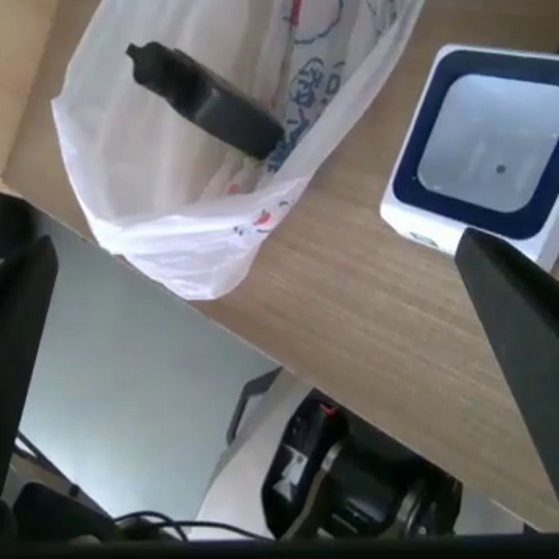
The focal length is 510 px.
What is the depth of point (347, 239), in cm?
38.2
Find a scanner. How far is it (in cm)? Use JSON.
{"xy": [503, 145], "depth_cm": 27.5}
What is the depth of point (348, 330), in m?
0.369
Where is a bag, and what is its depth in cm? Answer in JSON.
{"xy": [181, 231], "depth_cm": 34.8}
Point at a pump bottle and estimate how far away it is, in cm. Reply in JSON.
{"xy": [214, 99], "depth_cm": 36.9}
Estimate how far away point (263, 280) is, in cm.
42.4
